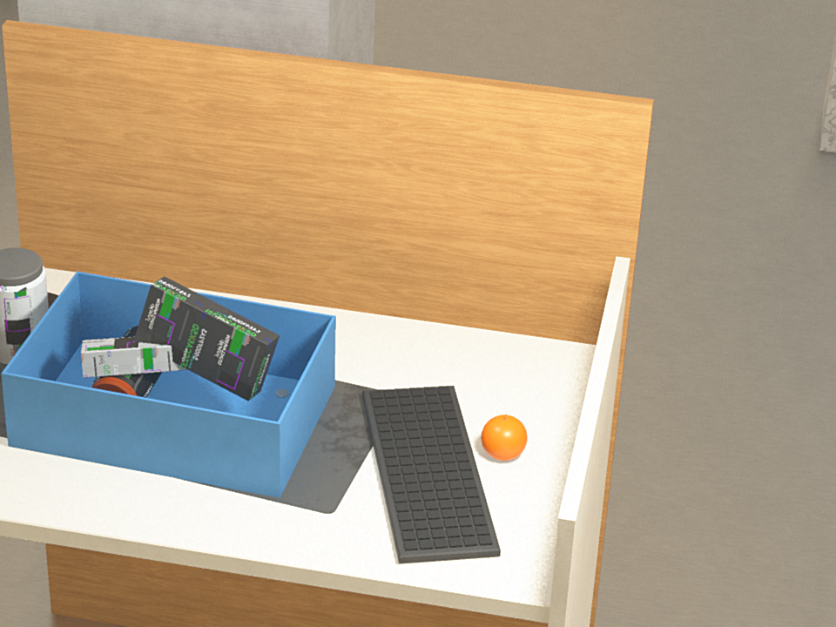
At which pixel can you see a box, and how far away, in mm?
(207, 338), 2714 mm

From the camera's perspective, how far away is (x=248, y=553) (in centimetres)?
257.3

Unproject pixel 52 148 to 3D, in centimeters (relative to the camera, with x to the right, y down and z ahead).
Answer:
(-56.8, -25.7, 318.1)

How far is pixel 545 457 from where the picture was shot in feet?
9.054

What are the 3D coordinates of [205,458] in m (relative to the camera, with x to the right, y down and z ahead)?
(-0.276, 0.189, 2.661)

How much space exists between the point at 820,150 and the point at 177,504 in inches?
119.98

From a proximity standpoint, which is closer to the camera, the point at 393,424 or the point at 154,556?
the point at 154,556

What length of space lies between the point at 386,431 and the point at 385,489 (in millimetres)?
123

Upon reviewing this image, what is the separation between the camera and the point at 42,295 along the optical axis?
285.0cm

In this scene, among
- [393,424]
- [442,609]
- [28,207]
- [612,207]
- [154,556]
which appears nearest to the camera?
[154,556]

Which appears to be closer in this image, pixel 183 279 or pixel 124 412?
pixel 124 412

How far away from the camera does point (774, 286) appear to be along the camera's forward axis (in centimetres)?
474.6

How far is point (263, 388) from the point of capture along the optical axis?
112.67 inches

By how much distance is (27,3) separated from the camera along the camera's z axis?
3.755 m

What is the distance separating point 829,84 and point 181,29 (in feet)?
7.084

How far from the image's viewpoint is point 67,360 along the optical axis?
2893 mm

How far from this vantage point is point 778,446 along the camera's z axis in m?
4.235

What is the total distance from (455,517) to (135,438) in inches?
16.98
